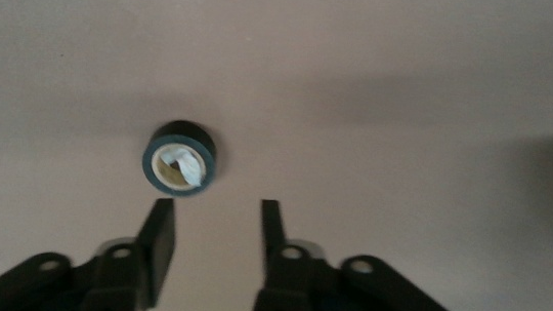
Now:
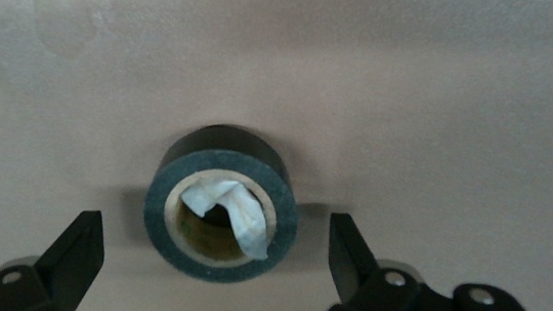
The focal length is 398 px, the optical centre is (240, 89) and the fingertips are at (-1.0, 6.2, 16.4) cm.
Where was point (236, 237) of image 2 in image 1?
[183, 175]
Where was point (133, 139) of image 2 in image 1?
[137, 125]
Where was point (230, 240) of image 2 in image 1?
[183, 179]
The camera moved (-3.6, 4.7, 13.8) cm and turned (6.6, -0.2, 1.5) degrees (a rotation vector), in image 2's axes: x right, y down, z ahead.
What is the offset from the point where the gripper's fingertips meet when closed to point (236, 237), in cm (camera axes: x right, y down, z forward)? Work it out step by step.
Match in image 1: (183, 175)
Lens distortion: small
Without the rotation = (183, 175) rotated by (-6.6, 0.2, -1.5) degrees = (186, 226)
Parallax in x = 186 - 236 = -50 px
Pixels from centre = 186 - 240 = -54 px
Depth = (focal length × move right - pixels from centre × move ahead) / parallax = (398 × (-3.6) - (-54) × 13.8) / (-50) = (-1432.8 - (-745.2)) / (-50) = -687.6 / (-50) = 13.8 cm
Right of the camera = (x - centre x) × depth / focal length = (236 - 240) × 13.8 / 398 = -0.1 cm
Down from the camera = (y - centre y) × depth / focal length = (237 - 89) × 13.8 / 398 = 5.1 cm
Offset = (right, down, depth) - fingertips = (-0.1, 5.1, 13.8) - (-1.0, 6.2, 16.4) = (0.9, -1.1, -2.6) cm
Is that point where the fingertips would close? maybe
